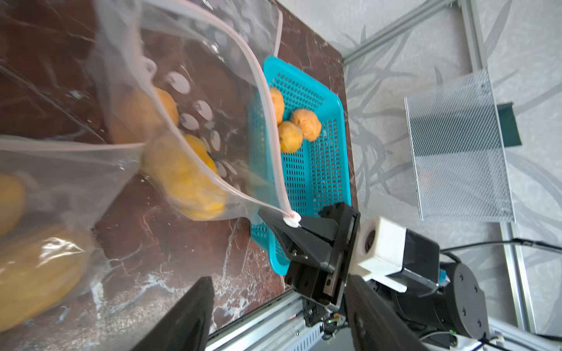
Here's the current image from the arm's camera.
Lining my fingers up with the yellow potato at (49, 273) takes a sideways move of 204 mm to the left.
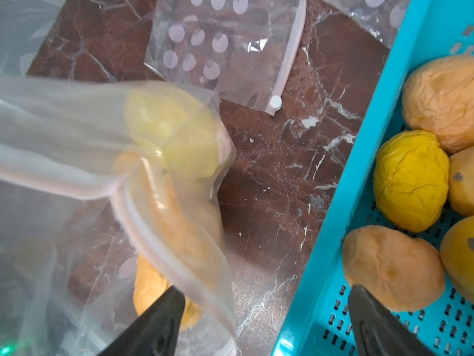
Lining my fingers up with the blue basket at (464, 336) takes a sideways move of 186 mm to the right.
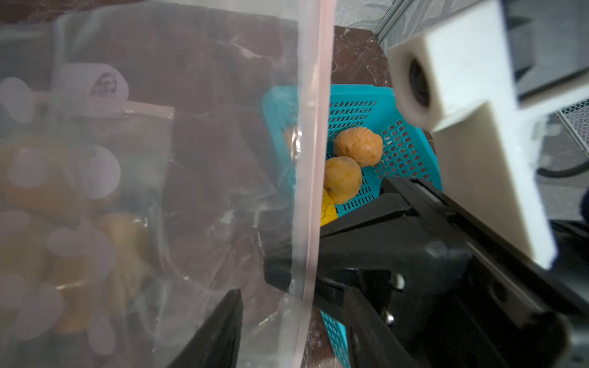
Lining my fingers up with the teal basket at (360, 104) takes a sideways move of 109 mm to the right.
